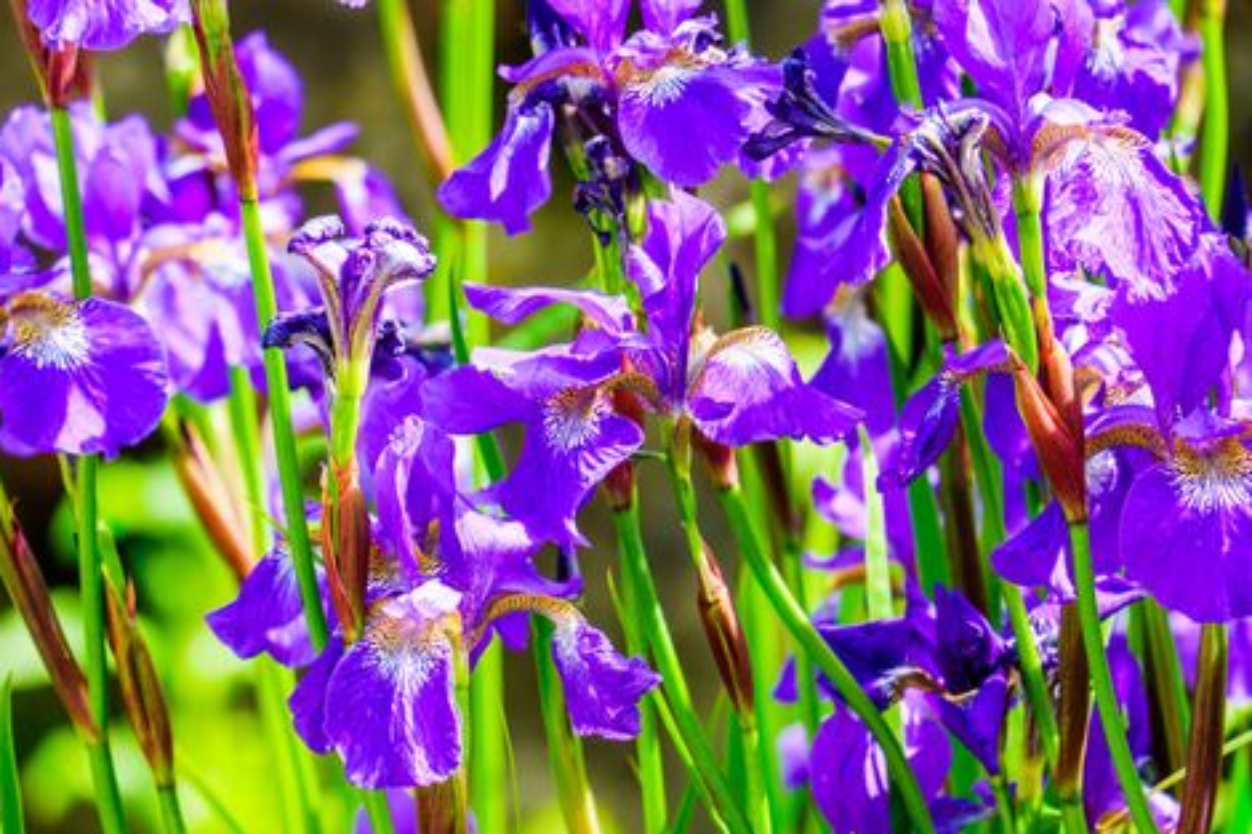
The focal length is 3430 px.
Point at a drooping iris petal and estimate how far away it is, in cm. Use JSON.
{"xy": [550, 430], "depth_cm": 69.4}
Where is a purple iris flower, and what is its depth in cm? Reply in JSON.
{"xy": [440, 619], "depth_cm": 66.8}
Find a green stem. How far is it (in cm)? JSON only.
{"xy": [286, 430], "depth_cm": 69.4}
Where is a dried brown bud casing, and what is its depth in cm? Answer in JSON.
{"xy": [139, 686], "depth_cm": 76.4}
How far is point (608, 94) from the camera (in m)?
0.755
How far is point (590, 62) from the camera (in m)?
0.753
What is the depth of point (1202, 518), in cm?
66.5
